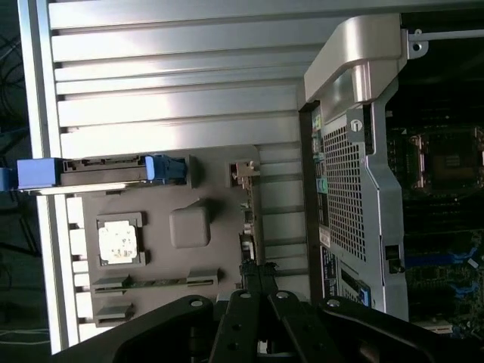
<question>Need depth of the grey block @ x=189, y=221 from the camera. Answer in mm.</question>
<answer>That's 224 millimeters.</answer>
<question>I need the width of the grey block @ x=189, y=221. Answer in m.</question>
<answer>I'd put it at 0.030 meters.</answer>
